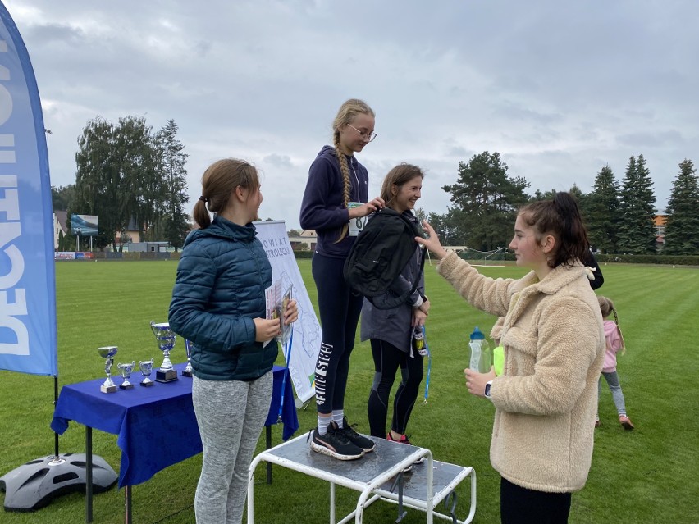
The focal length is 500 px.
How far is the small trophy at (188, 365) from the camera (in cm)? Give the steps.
Edges: (187, 339), (186, 376)
True size ~ 26.8 cm
Size in pixels = sqrt((187 - 186)**2 + (376 - 339)**2) = 37 px
Depth = focal length * true size / size in pixels = 500 * 26.8 / 37 = 362.2 cm
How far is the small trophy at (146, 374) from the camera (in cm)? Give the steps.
Edges: (145, 360), (147, 386)
True size ~ 17.6 cm
Size in pixels = sqrt((147 - 145)**2 + (386 - 360)**2) = 26 px
Depth = focal length * true size / size in pixels = 500 * 17.6 / 26 = 338.5 cm
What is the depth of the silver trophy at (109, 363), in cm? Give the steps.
Edges: (107, 346), (107, 393)
True size ~ 31.7 cm
Size in pixels = 393 - 346 = 47 px
Depth = focal length * true size / size in pixels = 500 * 31.7 / 47 = 337.2 cm
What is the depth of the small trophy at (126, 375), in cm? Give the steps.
Edges: (125, 363), (125, 389)
True size ~ 17.5 cm
Size in pixels = 389 - 363 = 26 px
Depth = focal length * true size / size in pixels = 500 * 17.5 / 26 = 336.5 cm
